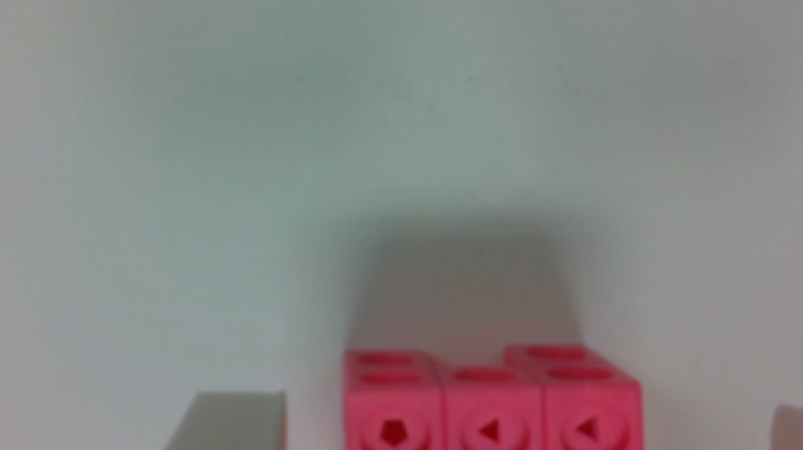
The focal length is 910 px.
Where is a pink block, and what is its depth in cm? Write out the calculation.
Location: (392, 389)
Opposite edges: (345, 418), (442, 418)
Apparent size = 442 - 345 = 97 px
Physical size ≈ 1.9 cm
Distance = focal length * physical size / apparent size = 910 * 1.9 / 97 = 17.8 cm
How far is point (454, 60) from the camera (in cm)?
21.7
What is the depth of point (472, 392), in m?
0.181
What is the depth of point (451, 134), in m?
0.217
